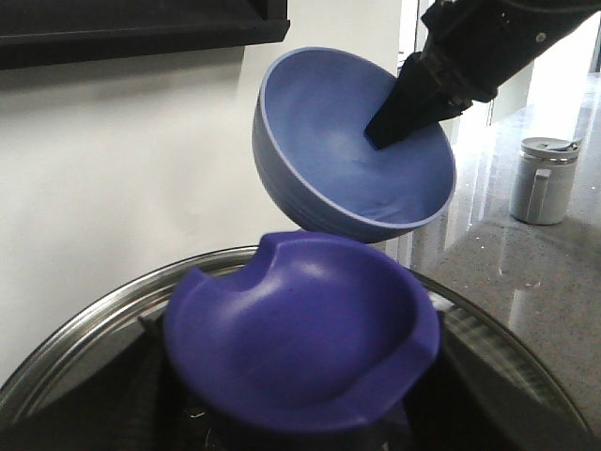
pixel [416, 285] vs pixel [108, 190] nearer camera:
Pixel [416, 285].
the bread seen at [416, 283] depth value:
Not in this picture.
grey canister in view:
True.
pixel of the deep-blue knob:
[300, 342]
